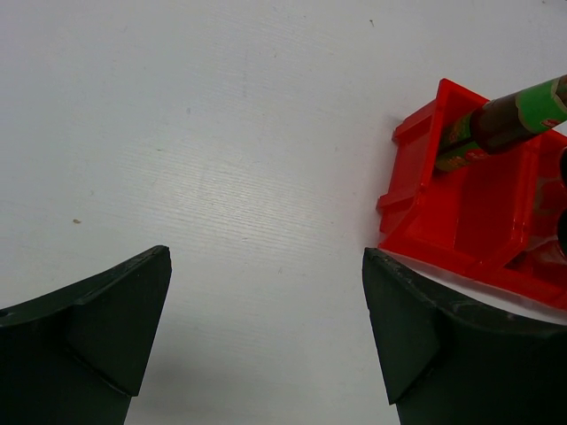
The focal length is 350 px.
which is nearer, the surface at x=474, y=187 or the surface at x=209, y=221
Answer:
That's the surface at x=209, y=221.
which one is more distant the surface at x=422, y=52 or the surface at x=365, y=405
Answer:
The surface at x=422, y=52 lies farther out.
Can you tell if the surface at x=155, y=391 is more than 460 mm away from the camera?
Answer:
no
The surface at x=369, y=290 and the surface at x=469, y=189: which is further from the camera?
Answer:
It's the surface at x=469, y=189.
Please estimate how far the surface at x=422, y=52 lies from the surface at x=369, y=290. Give it in millimetres.
Answer:
The distance is about 418 mm.
What is the Euclidean distance between the surface at x=155, y=391 and the surface at x=365, y=405? Give it in millimetres.
Answer:
212 mm
